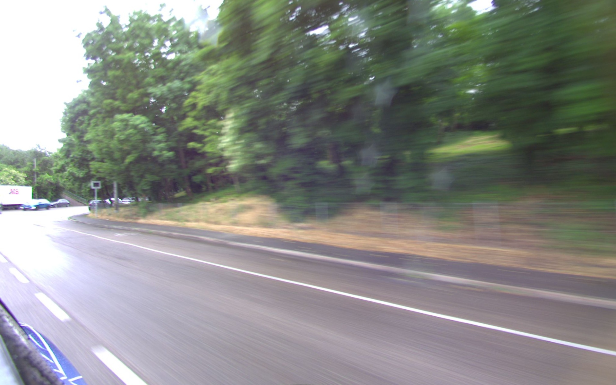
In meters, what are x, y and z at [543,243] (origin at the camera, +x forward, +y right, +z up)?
(6.76, 5.07, -1.08)

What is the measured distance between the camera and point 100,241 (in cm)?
1288

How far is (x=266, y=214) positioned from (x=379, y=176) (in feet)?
15.5

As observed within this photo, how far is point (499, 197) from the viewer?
29.1 ft

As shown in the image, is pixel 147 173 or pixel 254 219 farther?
pixel 147 173

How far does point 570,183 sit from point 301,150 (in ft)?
25.9

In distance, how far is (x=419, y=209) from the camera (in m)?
9.78

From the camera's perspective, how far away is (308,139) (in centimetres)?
924

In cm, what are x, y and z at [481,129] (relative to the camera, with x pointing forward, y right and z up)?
(3059, 1700, 578)

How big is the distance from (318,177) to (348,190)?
4.09 m

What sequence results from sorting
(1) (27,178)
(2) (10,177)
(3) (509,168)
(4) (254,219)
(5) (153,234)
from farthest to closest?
(1) (27,178) → (2) (10,177) → (5) (153,234) → (4) (254,219) → (3) (509,168)

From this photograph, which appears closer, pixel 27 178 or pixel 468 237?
pixel 468 237

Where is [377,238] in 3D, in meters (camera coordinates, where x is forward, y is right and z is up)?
(9.37, 2.17, -1.34)

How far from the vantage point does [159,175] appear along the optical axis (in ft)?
67.9

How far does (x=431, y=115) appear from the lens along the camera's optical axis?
26.1 ft

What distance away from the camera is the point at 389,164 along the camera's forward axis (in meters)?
11.2

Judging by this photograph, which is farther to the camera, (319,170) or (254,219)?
(254,219)

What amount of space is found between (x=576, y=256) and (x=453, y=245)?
2319 mm

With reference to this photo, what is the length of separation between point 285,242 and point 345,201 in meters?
2.80

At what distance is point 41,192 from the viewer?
5802 cm

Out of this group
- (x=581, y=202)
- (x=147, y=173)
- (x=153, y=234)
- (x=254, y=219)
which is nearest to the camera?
(x=581, y=202)

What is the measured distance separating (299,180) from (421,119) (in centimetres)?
441

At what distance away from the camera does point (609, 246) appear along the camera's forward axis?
6117 mm
